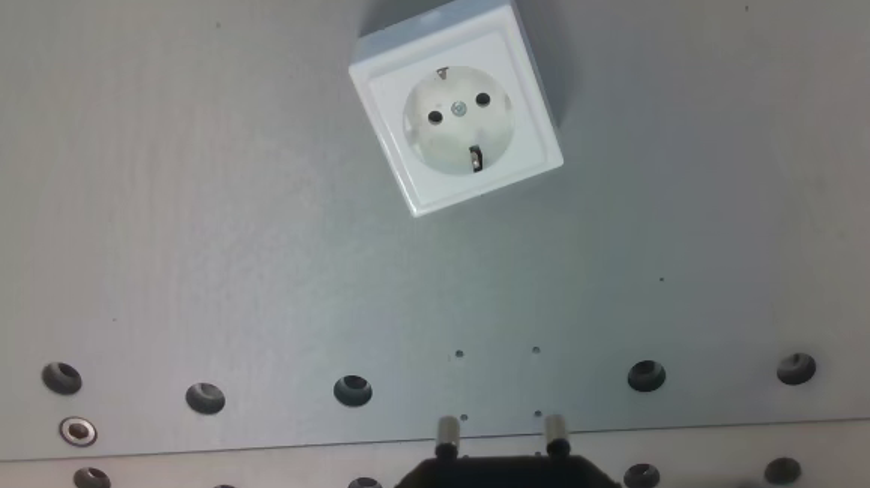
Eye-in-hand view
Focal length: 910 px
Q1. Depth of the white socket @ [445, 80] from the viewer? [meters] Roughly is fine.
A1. I'd estimate 0.32 meters.

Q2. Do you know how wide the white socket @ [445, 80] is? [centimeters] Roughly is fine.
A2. It measures about 6 centimeters.

